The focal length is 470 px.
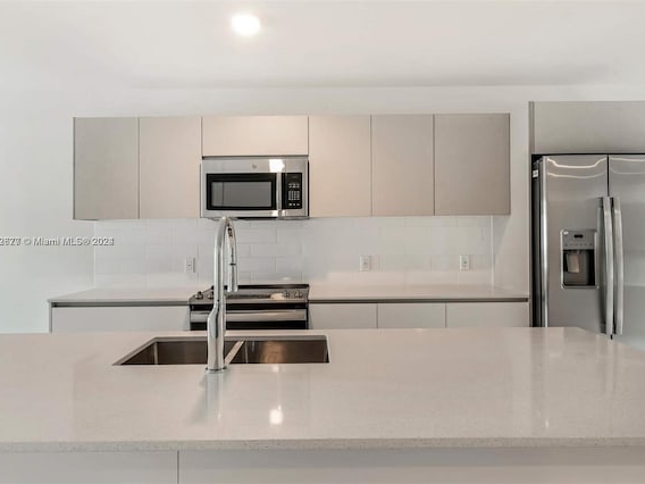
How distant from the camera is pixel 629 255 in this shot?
290cm

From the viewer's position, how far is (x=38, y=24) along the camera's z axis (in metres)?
2.59

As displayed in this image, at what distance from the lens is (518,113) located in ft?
10.7

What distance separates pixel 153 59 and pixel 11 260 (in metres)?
1.97

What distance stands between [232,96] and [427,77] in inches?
58.4

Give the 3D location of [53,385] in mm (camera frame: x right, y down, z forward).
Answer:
(-706, 378, 1246)

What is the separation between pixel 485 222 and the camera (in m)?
3.61

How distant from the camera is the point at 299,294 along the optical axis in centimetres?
317

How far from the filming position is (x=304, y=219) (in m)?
3.61

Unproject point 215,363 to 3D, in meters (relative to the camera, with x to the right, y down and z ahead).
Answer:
(-0.31, 0.35, 1.34)

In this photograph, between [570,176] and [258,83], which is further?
[258,83]

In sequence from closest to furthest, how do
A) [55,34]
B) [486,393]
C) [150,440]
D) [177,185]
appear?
[150,440] < [486,393] < [55,34] < [177,185]

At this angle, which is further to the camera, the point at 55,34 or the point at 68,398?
the point at 55,34

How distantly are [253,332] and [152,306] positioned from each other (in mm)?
1440

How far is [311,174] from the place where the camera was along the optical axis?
3.26 meters

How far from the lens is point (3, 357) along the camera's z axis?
60.4 inches

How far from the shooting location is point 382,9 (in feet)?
7.81

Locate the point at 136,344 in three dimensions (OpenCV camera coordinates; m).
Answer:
(-0.66, 0.37, 1.69)

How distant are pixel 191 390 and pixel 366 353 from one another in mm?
575

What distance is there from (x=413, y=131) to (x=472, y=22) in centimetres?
87

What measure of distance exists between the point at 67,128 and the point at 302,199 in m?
1.96

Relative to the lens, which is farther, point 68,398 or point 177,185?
point 177,185

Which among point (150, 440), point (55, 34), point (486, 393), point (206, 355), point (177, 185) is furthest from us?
point (177, 185)
